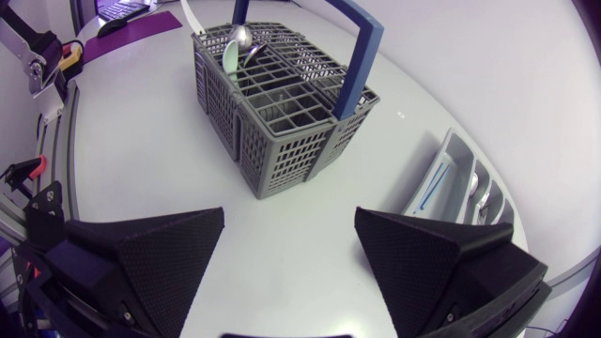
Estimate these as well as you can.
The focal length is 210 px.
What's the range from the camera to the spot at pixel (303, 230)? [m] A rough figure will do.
0.24 m
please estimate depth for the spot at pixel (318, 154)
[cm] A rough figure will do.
22 cm
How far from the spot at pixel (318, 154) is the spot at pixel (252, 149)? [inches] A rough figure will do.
3 in
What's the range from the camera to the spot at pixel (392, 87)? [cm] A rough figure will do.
50 cm
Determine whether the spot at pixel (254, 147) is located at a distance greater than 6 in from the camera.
Yes
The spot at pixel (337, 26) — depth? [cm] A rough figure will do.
72 cm
